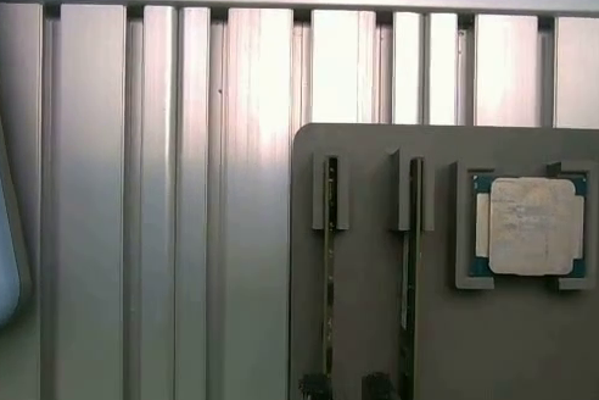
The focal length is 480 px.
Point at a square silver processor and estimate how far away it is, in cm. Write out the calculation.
Position in the image: (535, 214)
Edge pixels: (479, 226), (582, 226)
Size in pixels = 582 - 479 = 103 px
Real size ≈ 4.7 cm
Depth = focal length × real size / size in pixels = 480 × 4.7 / 103 = 21.9 cm
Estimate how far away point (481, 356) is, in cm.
22.5
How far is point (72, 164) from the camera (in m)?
0.227
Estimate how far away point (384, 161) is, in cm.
22.4
